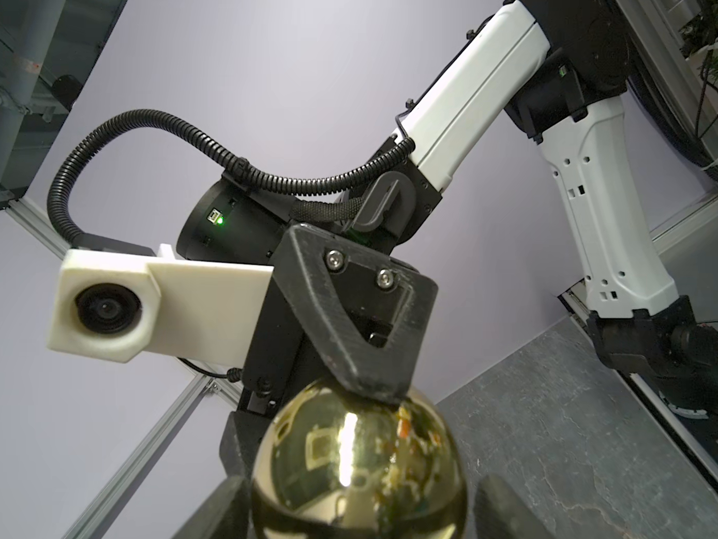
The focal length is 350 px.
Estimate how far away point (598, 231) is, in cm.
32.5
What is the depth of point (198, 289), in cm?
14.7
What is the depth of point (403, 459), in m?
0.08
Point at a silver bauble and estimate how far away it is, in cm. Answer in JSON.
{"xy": [359, 492], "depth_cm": 7.5}
